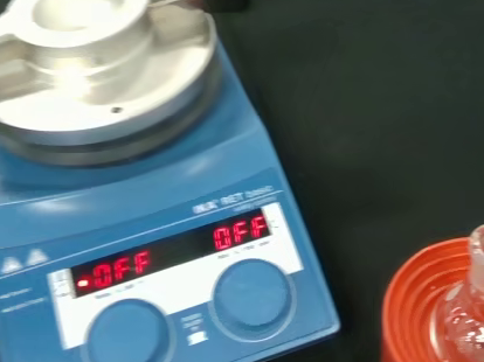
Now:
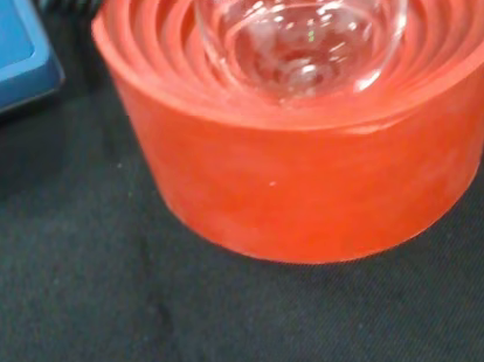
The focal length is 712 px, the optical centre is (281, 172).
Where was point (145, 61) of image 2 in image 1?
[409, 356]
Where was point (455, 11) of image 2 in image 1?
out of view
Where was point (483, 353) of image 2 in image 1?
out of view
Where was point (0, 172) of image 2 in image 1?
out of view
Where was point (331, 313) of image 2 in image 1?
out of view
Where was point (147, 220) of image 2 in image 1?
out of view
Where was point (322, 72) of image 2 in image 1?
out of view
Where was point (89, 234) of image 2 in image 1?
out of view
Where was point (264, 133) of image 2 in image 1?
out of view
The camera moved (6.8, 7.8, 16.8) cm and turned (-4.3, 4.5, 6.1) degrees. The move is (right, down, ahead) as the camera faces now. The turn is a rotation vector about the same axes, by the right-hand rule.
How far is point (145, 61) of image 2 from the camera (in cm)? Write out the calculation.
Same point in image 1: (409, 356)
Lens distortion: small
With the camera's turn undone = (409, 356) rotated by (4.3, -4.5, -6.1) degrees = (366, 287)
Parallax in y = 287 - 61 = 226 px
Pixels from centre = 287 - 172 = 115 px
Depth = (focal length · move down - pixels from centre · move ahead) / parallax = (712 · 7.8 - 115 · 16.8) / 226 = (5553.6 - 1932) / 226 = 3621.6 / 226 = 16.0 cm
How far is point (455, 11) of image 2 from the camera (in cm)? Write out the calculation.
Same point in image 1: out of view, so can't triangulate
Depth ≈ 16.2 cm
